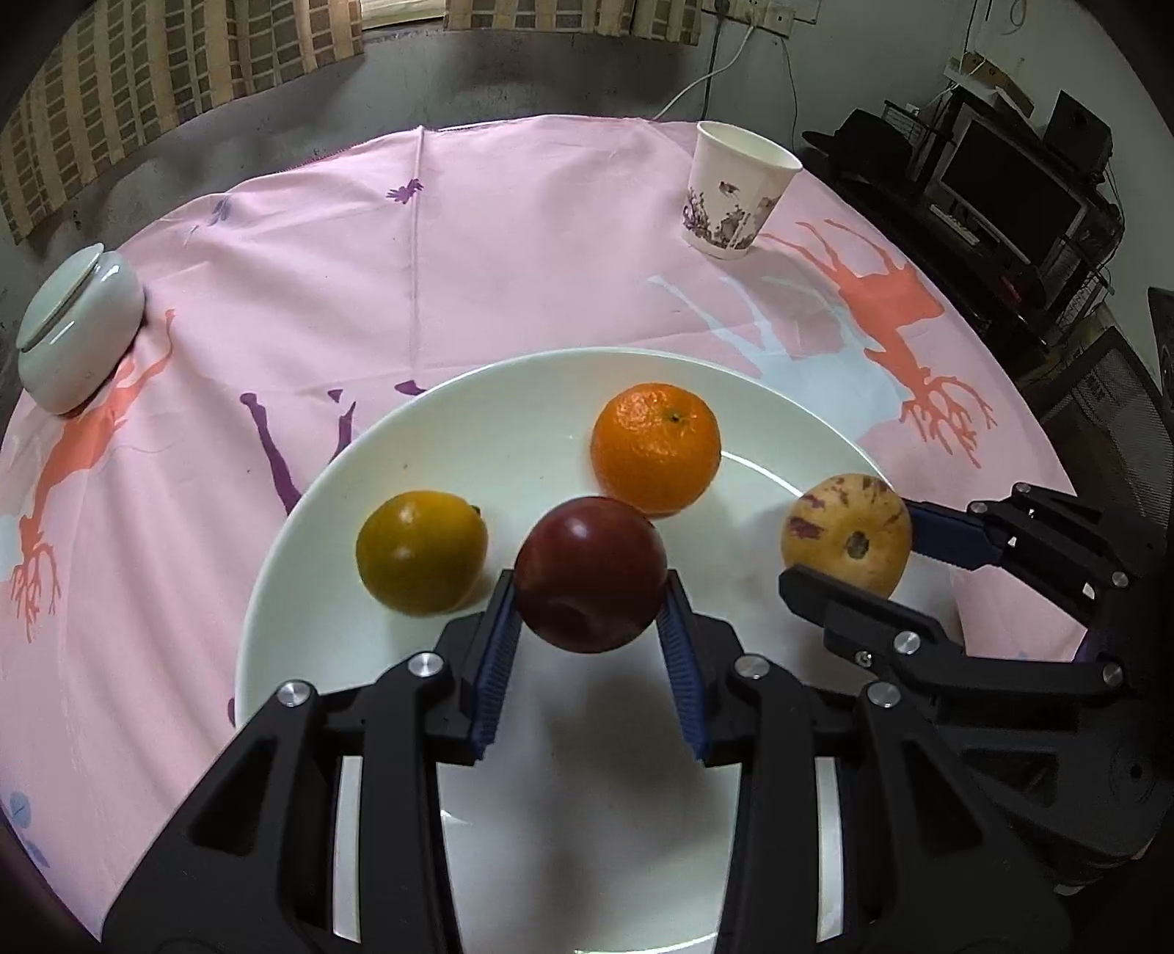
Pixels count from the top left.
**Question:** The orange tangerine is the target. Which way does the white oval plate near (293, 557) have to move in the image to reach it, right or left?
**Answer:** right

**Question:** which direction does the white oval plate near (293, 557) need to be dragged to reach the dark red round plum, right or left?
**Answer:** right

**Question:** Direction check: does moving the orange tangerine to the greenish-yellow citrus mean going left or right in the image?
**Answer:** left

